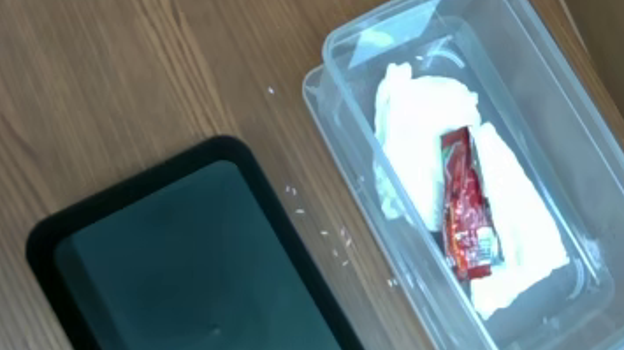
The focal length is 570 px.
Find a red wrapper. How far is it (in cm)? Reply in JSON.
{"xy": [471, 248], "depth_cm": 49.8}
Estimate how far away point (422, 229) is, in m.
0.424
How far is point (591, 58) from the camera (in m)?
0.621
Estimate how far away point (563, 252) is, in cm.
53.9
